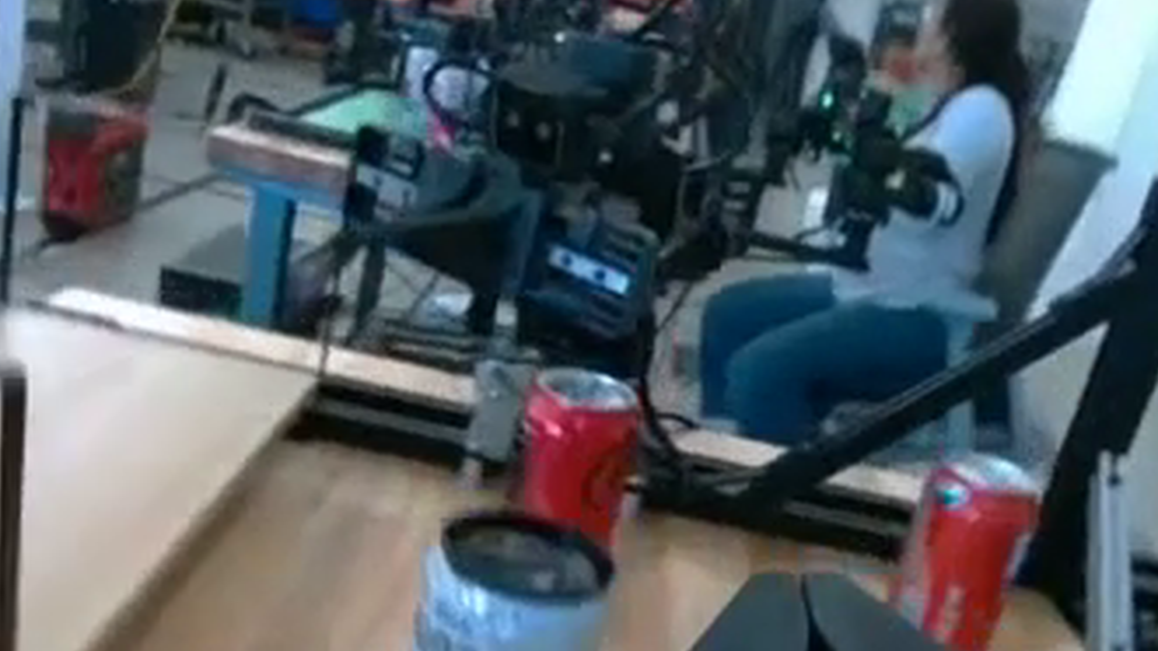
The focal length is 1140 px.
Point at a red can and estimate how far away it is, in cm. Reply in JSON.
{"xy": [984, 495], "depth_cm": 61.5}
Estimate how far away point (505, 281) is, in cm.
57.2
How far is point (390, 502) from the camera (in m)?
0.692
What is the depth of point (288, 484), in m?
0.679
